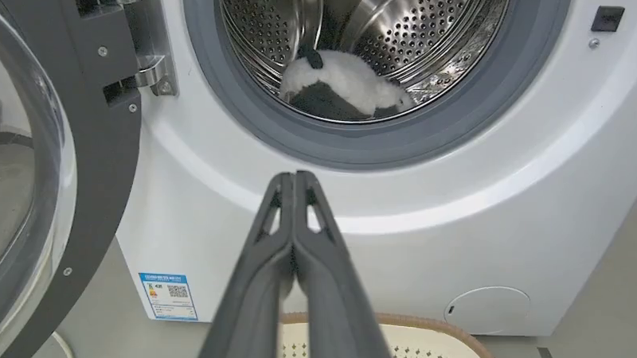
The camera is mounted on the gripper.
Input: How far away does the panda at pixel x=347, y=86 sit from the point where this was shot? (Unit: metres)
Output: 0.538
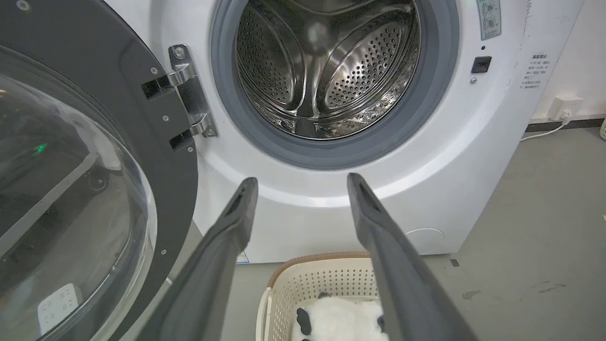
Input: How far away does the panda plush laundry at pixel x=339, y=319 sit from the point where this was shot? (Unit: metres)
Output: 0.398
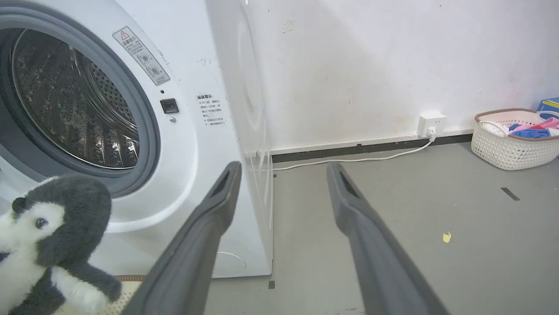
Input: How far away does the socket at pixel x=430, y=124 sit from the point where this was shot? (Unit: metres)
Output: 0.864
